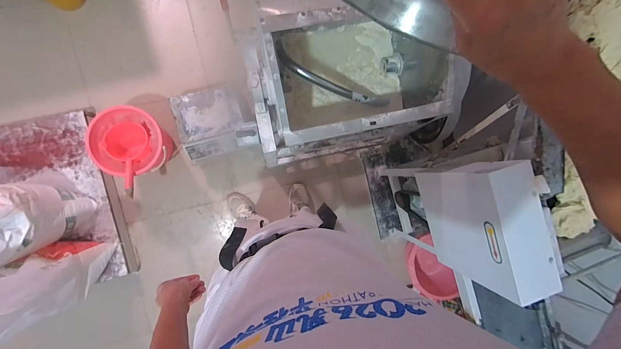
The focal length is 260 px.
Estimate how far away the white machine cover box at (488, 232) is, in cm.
85.7
